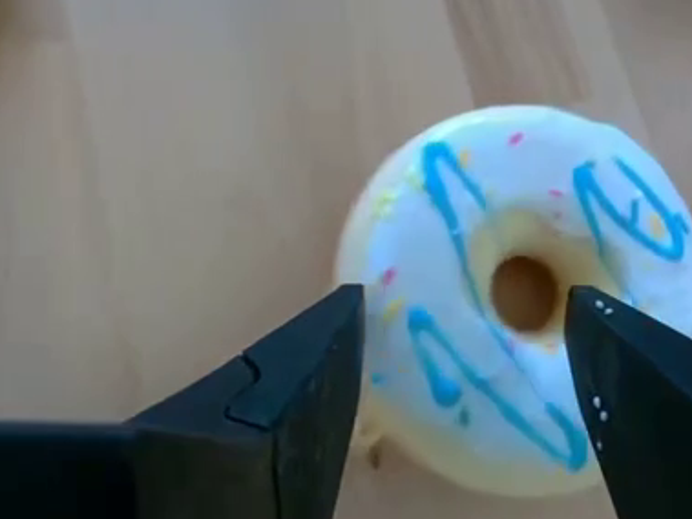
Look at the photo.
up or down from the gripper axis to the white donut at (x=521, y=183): up
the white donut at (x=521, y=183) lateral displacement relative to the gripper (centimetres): 1.3 to the right
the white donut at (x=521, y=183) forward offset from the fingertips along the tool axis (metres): 0.013
